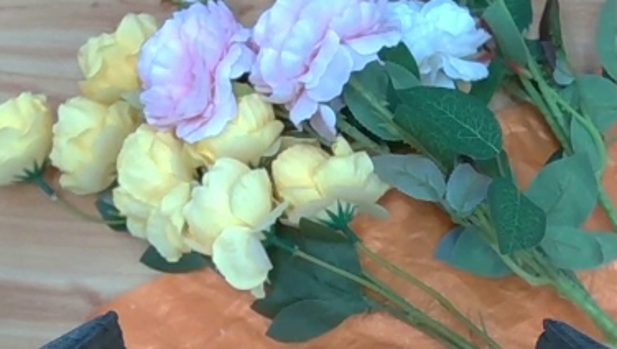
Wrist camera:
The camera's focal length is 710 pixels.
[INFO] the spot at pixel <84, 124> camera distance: 359 mm.
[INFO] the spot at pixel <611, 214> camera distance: 353 mm.
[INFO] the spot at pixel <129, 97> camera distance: 363 mm.
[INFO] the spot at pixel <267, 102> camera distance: 336 mm.
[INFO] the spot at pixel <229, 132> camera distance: 329 mm.
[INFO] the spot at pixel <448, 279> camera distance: 357 mm.
